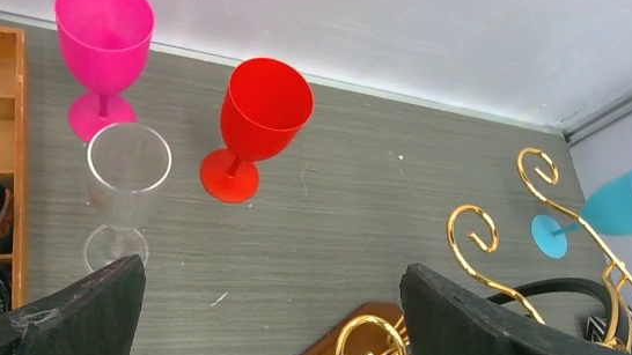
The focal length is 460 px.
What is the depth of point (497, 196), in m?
0.72
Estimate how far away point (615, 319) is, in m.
0.32
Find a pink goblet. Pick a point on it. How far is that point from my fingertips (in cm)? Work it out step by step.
Where the fingertips would meet: at (271, 268), depth ≈ 14.9 cm
Pink goblet: at (104, 15), depth ≈ 43.5 cm
Forward = object depth − fingertip depth = 43.5 − 14.9 = 28.6 cm
Right of the fingertips ≈ -16.5 cm
Down from the fingertips ≈ -21.2 cm
Straight-line distance = √(forward² + right² + down²) = √(28.6² + (-16.5)² + (-21.2)²) = 39.2 cm
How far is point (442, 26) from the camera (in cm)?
62.2
